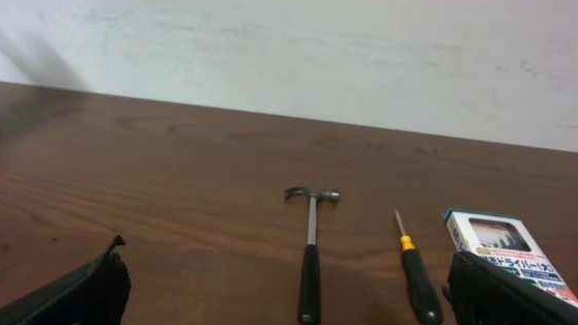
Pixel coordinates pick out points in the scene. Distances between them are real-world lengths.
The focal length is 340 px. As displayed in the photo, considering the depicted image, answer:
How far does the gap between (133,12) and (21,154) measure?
0.928 ft

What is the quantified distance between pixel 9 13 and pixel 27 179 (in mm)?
382

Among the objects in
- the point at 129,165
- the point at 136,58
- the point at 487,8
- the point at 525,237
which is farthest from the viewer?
the point at 136,58

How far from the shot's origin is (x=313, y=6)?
0.515 meters

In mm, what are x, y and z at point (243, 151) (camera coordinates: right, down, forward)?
(-67, -16, 500)

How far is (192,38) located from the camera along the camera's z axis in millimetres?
564

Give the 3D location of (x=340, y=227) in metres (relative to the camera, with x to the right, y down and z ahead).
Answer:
(0.057, 0.072, 0.374)

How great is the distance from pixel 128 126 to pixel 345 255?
401 mm

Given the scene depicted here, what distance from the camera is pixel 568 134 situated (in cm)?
57.4

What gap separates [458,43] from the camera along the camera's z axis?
51.9cm

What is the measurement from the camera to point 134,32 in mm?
570

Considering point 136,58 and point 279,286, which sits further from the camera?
point 136,58

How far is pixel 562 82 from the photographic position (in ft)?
1.744

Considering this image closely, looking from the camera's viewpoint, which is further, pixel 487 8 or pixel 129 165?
pixel 487 8

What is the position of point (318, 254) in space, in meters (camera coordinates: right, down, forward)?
(0.029, 0.091, 0.336)

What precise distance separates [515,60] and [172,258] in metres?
0.565

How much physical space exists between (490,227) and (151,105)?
22.24 inches

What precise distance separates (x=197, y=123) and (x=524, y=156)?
552 mm

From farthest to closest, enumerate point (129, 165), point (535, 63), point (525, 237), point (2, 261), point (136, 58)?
point (136, 58) → point (535, 63) → point (129, 165) → point (525, 237) → point (2, 261)

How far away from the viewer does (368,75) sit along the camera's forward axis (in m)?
0.560

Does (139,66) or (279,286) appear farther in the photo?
(139,66)

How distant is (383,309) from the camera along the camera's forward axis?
0.287 meters

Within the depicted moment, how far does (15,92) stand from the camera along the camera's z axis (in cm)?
61.1
